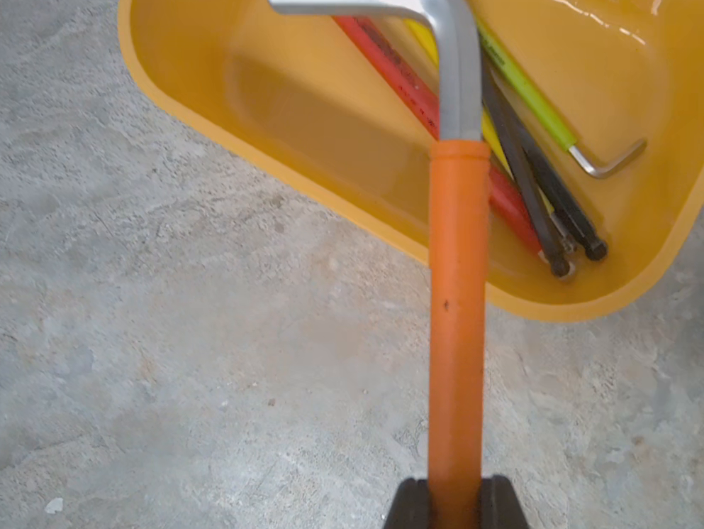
front-most of pixel (143, 279), pixel (617, 503) ... pixel (617, 503)
front-most of pixel (131, 376), pixel (692, 197) ... pixel (692, 197)
front-most of pixel (65, 466), pixel (517, 139) ... pixel (517, 139)
range to pixel (247, 84) ... 0.278 metres
spatial distance pixel (131, 376) to pixel (143, 279) ... 0.047 metres
pixel (692, 197) to pixel (617, 503) dist ... 0.139 metres
